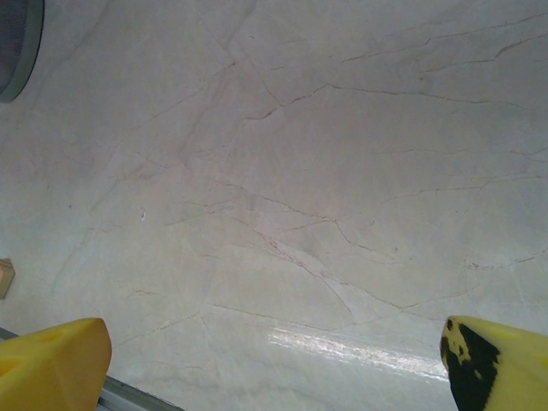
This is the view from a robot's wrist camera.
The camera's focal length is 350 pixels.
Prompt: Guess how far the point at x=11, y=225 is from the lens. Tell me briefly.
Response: The distance from the camera to the point at x=11, y=225 is 488 mm.

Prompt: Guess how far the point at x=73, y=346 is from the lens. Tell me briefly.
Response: The distance from the camera to the point at x=73, y=346 is 77 mm.

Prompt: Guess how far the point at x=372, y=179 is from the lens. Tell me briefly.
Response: The distance from the camera to the point at x=372, y=179 is 204 mm.

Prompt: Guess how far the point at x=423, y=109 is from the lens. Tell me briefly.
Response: The distance from the camera to the point at x=423, y=109 is 189 mm.

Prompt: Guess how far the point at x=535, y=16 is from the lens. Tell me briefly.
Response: The distance from the camera to the point at x=535, y=16 is 163 mm.

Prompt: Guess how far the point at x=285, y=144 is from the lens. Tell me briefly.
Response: The distance from the camera to the point at x=285, y=144 is 237 mm.

